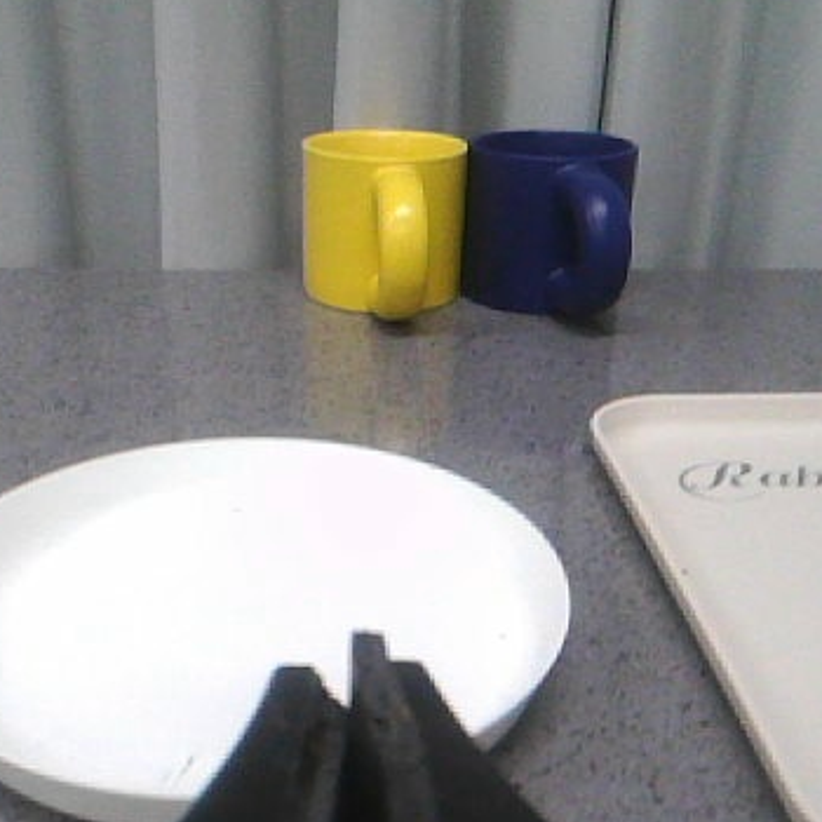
I need to know whether the yellow mug at (383, 191) is too wide for fingers that open to 13 cm. Is it?
no
In this photo, which way must the yellow mug at (383, 191) travel vertically to reach the round white plate at (97, 625): up or down?
down
The round white plate at (97, 625) doesn't move. Which way, right or left, does the dark blue mug at (546, 191) need to travel in the image to reach it?
left
To get to the round white plate at (97, 625) in this view, which way must the yellow mug at (383, 191) slide, left or right?
left
